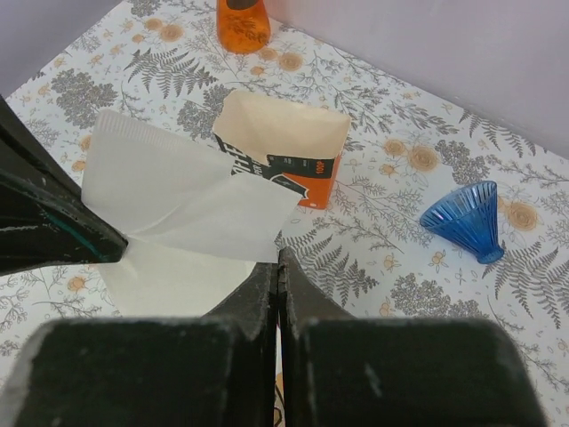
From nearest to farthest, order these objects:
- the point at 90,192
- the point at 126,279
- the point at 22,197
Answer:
the point at 22,197 < the point at 90,192 < the point at 126,279

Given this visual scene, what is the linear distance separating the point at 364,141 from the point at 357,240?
15.0cm

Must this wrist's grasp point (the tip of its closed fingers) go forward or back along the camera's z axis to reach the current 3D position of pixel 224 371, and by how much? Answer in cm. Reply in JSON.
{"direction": "back", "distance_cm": 11.5}

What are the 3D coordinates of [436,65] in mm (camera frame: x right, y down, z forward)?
(222, -216, 500)

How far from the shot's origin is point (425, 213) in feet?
1.499

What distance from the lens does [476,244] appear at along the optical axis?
15.95 inches

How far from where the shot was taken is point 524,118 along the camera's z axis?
488mm

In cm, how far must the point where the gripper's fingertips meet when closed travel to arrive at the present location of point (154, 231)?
5.7

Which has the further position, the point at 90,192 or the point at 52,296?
the point at 52,296

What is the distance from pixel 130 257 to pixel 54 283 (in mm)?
351

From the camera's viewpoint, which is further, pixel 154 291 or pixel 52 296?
pixel 52 296

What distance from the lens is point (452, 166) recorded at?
48.5 centimetres

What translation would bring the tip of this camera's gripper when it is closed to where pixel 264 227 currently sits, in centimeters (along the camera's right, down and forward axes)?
(-0.6, -1.2, 1.2)

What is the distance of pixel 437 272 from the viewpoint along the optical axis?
430mm

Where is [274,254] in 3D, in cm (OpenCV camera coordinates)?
(-0.3, 1.6, 14.0)

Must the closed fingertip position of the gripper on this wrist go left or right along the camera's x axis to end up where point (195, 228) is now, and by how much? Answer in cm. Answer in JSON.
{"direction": "left", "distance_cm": 3.8}

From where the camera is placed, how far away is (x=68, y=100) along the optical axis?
54.3 cm

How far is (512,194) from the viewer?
1.532ft

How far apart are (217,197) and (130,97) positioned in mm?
472

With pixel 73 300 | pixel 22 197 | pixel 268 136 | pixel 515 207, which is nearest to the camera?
pixel 22 197

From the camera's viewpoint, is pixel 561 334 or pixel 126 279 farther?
pixel 561 334

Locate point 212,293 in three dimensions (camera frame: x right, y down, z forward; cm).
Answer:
(-3.9, 4.3, 19.0)

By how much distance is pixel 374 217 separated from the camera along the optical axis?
459mm

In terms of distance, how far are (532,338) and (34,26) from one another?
87.1 cm

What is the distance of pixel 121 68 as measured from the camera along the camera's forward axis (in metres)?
0.565

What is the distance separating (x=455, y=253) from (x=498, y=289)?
6.4 centimetres

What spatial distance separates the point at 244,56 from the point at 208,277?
48.2 cm
